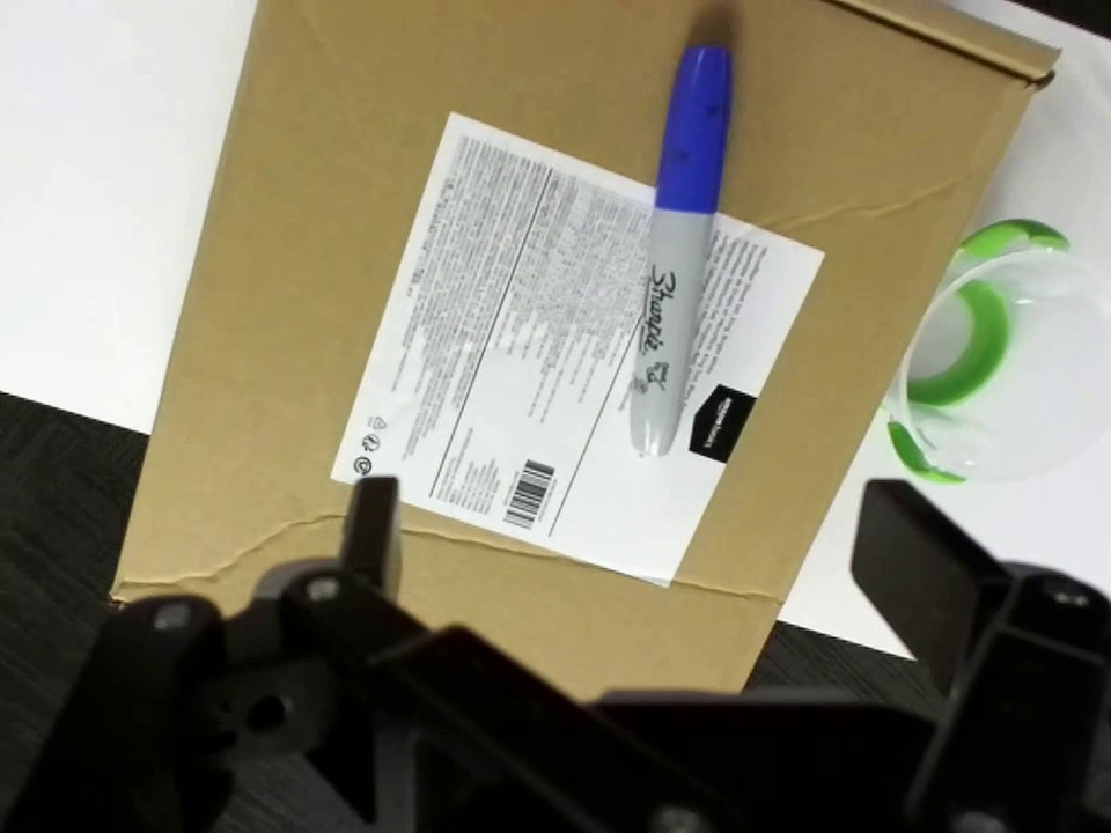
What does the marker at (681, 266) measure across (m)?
approx. 0.019 meters
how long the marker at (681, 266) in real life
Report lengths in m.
approx. 0.136 meters
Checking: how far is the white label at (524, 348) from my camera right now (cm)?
approx. 30.6 centimeters
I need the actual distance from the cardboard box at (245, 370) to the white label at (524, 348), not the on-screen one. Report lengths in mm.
approx. 100 millimeters
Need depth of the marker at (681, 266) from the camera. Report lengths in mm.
approx. 280 millimeters
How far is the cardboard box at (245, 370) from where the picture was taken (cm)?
approx. 30.5 centimeters
